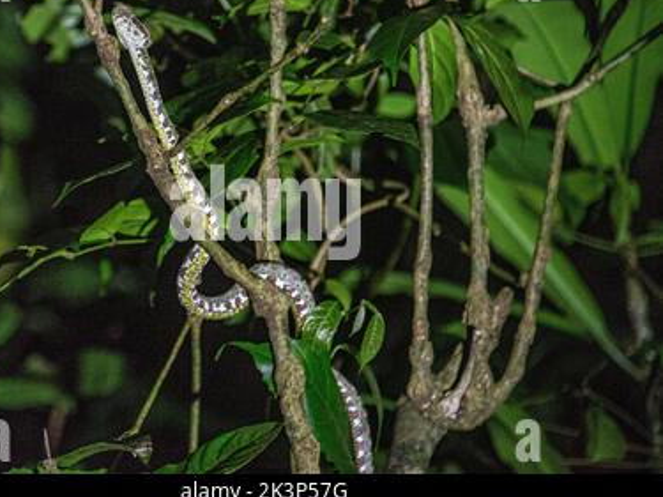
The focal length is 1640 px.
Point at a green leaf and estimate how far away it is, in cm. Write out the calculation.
Position in the image: (326, 405)
Edges: (308, 340), (343, 471)
Apparent size = sqrt((343 - 308)^2 + (471 - 340)^2) = 136 px
Actual size: about 8.9 cm
Distance = focal length * actual size / apparent size = 1640 * 8.9 / 136 = 107.3 cm
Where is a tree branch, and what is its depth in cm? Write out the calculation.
Position in the image: (538, 264)
Edges: (502, 398), (570, 101)
Apparent size = sqrt((570 - 502)^2 + (398 - 101)^2) = 305 px
Actual size: about 23.5 cm
Distance = focal length * actual size / apparent size = 1640 * 23.5 / 305 = 126.4 cm
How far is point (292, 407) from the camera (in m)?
1.081
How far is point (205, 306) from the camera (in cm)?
120.3
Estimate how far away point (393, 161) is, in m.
1.586
